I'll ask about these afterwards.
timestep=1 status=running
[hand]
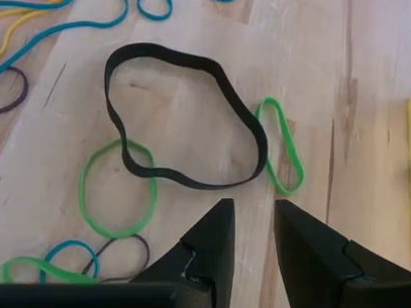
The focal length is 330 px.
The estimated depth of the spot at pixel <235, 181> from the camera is 234 millimeters.
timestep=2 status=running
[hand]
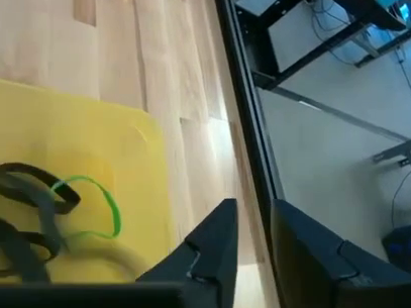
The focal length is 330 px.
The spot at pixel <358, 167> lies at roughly 2505 millimeters from the camera.
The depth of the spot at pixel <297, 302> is 81 millimeters.
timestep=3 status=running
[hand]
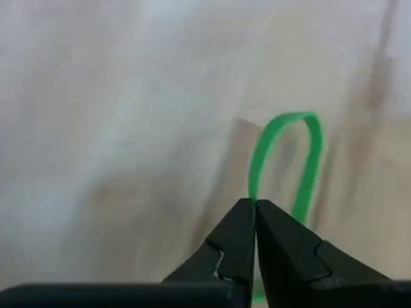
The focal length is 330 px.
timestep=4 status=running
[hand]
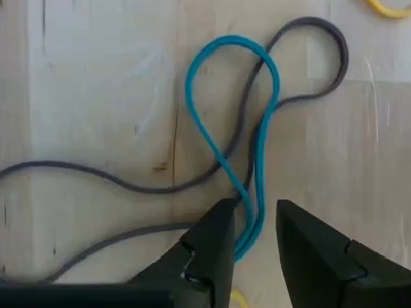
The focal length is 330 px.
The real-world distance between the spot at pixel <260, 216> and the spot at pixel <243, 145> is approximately 25 millimeters.
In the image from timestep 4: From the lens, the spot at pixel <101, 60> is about 108 millimeters away.
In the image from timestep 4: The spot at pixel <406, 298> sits 43 millimeters from the camera.
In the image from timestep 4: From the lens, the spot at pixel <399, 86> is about 112 millimeters away.
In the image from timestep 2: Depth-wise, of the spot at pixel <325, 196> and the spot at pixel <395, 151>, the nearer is the spot at pixel <325, 196>.
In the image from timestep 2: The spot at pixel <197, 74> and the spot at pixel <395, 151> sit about 2851 millimeters from each other.
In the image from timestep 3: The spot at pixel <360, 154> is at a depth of 141 millimeters.
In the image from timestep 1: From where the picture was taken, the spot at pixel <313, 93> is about 276 millimeters away.
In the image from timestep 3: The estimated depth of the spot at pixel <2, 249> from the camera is 101 millimeters.
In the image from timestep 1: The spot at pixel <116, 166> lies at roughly 220 millimeters from the camera.
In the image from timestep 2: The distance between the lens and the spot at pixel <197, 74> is 411 millimeters.
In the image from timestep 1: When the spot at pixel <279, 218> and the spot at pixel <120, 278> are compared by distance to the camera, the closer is the spot at pixel <279, 218>.
